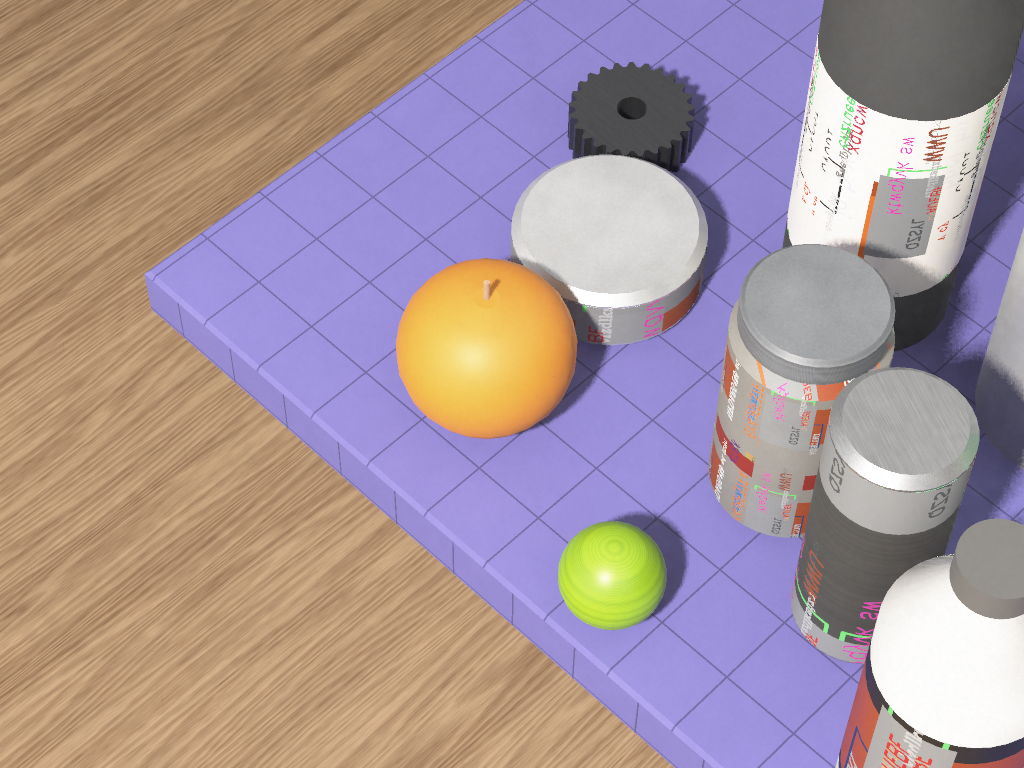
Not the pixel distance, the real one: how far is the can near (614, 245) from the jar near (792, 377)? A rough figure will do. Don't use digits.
Six inches
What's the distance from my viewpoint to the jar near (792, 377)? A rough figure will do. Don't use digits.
Thirty-three inches
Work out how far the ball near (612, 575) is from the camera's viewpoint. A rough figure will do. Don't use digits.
Thirty-five inches
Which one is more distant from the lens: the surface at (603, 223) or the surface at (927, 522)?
The surface at (603, 223)
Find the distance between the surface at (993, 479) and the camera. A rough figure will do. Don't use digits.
Thirty-eight inches
